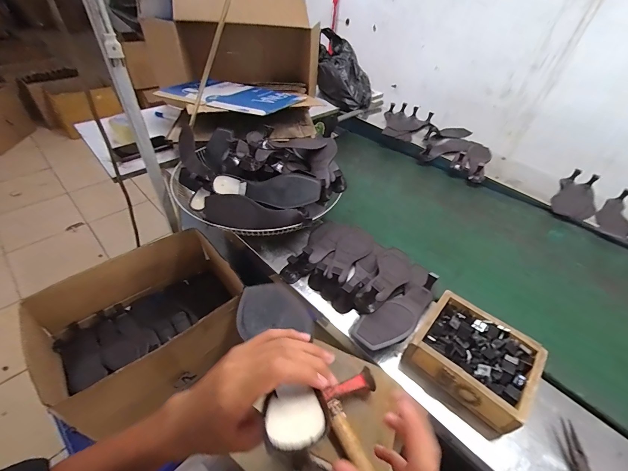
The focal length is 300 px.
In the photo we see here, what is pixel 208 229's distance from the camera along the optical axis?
2.996 ft

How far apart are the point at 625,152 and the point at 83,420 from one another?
7.391 ft

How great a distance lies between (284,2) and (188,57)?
0.418 m

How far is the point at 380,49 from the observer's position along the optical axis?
1.968m

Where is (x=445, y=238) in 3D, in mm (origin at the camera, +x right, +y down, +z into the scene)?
(355, 9, 805)

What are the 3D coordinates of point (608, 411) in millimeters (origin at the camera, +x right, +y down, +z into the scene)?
(516, 308, 522)

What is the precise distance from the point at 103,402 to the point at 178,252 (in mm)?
412

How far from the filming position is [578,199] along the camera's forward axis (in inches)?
36.06

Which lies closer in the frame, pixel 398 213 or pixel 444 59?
pixel 398 213

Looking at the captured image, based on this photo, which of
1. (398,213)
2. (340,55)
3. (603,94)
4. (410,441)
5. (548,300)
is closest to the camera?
(410,441)

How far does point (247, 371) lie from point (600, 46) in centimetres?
197.3

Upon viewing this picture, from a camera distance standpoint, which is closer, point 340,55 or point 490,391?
point 490,391

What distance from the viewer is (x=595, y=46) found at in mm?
1340

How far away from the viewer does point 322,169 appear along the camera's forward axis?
776mm

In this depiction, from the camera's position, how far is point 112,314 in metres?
0.879

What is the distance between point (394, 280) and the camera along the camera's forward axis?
1.996 ft

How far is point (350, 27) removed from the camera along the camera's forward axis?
6.664 ft

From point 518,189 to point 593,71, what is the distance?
992mm

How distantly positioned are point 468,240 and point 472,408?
45.0 centimetres

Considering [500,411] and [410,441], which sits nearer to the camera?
[410,441]

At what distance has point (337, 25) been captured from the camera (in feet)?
6.802

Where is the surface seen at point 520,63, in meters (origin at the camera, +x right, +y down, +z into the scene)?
(1.067, -0.892, 1.542)

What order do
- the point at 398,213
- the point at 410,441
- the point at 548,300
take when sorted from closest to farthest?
the point at 410,441
the point at 548,300
the point at 398,213
